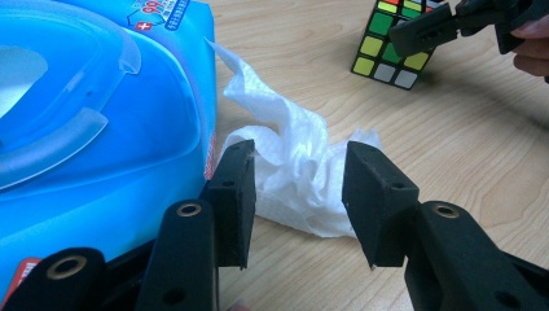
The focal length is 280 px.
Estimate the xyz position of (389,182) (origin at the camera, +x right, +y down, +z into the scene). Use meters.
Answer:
(0.031, 0.007, 0.075)

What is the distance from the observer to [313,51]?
0.27 m

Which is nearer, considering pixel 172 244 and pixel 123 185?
pixel 172 244

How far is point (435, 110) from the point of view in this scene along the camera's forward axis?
0.770 feet

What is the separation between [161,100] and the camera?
0.11 metres

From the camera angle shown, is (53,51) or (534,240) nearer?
(53,51)

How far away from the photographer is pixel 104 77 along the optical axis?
0.10 metres

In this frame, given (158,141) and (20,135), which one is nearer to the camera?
(20,135)

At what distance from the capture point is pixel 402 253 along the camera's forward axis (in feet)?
0.26

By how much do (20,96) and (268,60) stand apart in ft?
0.61

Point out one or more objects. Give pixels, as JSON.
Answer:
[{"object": "wipe", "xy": [298, 175]}]

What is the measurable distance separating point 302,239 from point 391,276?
1.86 inches

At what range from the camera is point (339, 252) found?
142 millimetres

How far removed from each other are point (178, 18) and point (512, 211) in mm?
227

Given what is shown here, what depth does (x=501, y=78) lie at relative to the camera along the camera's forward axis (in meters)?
0.29

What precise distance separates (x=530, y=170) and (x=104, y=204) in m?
0.27

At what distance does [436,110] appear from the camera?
0.23 metres

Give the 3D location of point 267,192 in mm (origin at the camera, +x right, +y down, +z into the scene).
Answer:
(-3, 17, 133)
